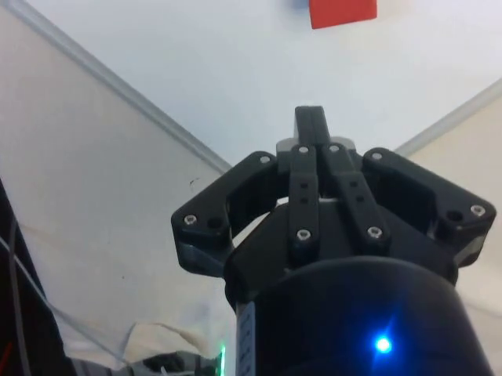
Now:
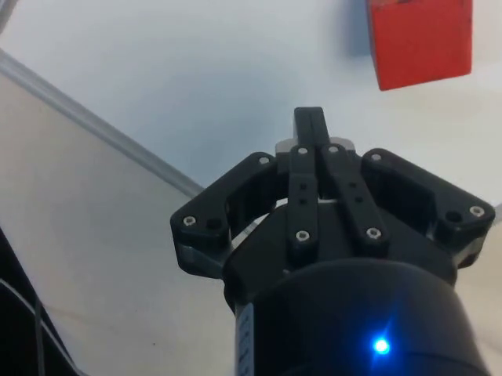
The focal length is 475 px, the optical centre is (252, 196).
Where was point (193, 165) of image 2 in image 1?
[166, 100]
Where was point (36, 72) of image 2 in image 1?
[39, 10]
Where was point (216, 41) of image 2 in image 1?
out of view
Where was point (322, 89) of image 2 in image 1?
[272, 35]
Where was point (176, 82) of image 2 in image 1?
[155, 24]
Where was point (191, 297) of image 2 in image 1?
[158, 229]
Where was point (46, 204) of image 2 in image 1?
[35, 134]
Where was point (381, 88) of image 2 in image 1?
[313, 27]
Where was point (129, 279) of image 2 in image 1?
[104, 210]
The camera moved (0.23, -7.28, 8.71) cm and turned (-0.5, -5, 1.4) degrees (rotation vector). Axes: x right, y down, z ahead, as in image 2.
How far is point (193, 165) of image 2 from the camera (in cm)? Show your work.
In image 1: (166, 100)
Lens distortion: small
Without the rotation = (166, 100) rotated by (0.5, 5, -1.4) degrees = (206, 98)
Parallax in y = 98 - 165 = -67 px
Pixels from centre = 98 - 196 = -98 px
Depth = (focal length * move down - pixels from centre * move ahead) / parallax = (475 * (-7.28) - (-98) * 8.71) / (-67) = (-3458 - (-853.58)) / (-67) = -2604.42 / (-67) = 38.9 cm
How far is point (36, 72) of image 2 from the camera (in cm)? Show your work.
In image 1: (39, 10)
Lens distortion: small
Without the rotation = (39, 10) rotated by (0.5, 5, -1.4) degrees = (82, 16)
Parallax in y = 16 - 72 = -56 px
Pixels from centre = 16 - 196 = -180 px
Depth = (focal length * move down - pixels from centre * move ahead) / parallax = (475 * (-7.28) - (-180) * 8.71) / (-56) = (-3458 - (-1567.8)) / (-56) = -1890.2 / (-56) = 33.8 cm
